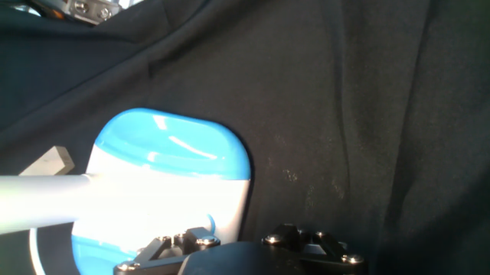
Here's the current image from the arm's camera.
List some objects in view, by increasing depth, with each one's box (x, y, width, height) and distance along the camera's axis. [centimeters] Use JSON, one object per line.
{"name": "blue and white lamp", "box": [0, 108, 250, 167], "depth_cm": 29.8}
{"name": "wooden block", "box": [19, 146, 55, 30], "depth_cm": 34.2}

